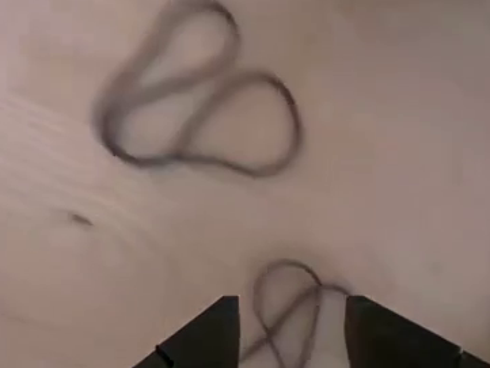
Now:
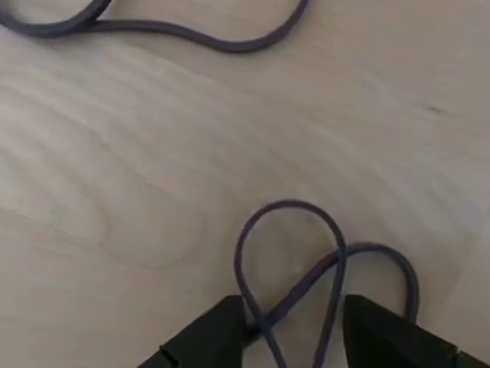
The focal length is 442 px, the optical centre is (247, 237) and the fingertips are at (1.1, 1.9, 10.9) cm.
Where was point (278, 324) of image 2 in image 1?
[278, 335]
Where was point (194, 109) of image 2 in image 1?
[231, 207]
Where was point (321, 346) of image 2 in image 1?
[304, 348]
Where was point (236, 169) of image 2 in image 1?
[253, 243]
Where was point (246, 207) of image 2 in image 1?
[260, 265]
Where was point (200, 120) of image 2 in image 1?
[234, 214]
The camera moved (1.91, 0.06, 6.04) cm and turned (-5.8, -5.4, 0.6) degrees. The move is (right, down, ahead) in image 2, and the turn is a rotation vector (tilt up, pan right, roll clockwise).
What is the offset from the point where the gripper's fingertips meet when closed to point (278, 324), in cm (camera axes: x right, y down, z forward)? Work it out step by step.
Match in image 1: (278, 335)
Lens distortion: small
Without the rotation = (278, 335) rotated by (5.8, 5.4, -0.6) degrees = (320, 289)
Parallax in x = 320 - 278 = 42 px
Pixels from centre = 320 - 247 = 73 px
Depth = (focal length × move right - pixels from centre × move ahead) / parallax = (442 × 1.91 - 73 × 6.04) / 42 = (844.22 - 440.92) / 42 = 403.3 / 42 = 9.6 cm
Right of the camera = (x - centre x) × depth / focal length = (278 - 247) × 9.6 / 442 = 0.7 cm
Down from the camera = (y - centre y) × depth / focal length = (324 - 237) × 9.6 / 442 = 1.9 cm
From the fingertips = (right, down, depth) - fingertips = (0.7, 1.9, 9.6) - (1.1, 1.9, 10.9) = (-0.4, 0.0, -1.3) cm
Between the fingers? yes
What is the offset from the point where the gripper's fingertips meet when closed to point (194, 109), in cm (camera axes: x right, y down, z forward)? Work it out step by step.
Match in image 1: (231, 207)
Lens distortion: small
Without the rotation = (231, 207) rotated by (5.8, 5.4, -0.6) degrees = (272, 161)
Parallax in x = 272 - 194 = 78 px
Pixels from centre = 272 - 247 = 25 px
Depth = (focal length × move right - pixels from centre × move ahead) / parallax = (442 × 1.91 - 25 × 6.04) / 78 = (844.22 - 151) / 78 = 693.22 / 78 = 8.9 cm
Right of the camera = (x - centre x) × depth / focal length = (194 - 247) × 8.9 / 442 = -1.1 cm
Down from the camera = (y - centre y) × depth / focal length = (109 - 237) × 8.9 / 442 = -2.6 cm
From the fingertips = (right, down, depth) - fingertips = (-1.1, -2.6, 8.9) - (1.1, 1.9, 10.9) = (-2.2, -4.5, -2.0) cm
Between the fingers? no
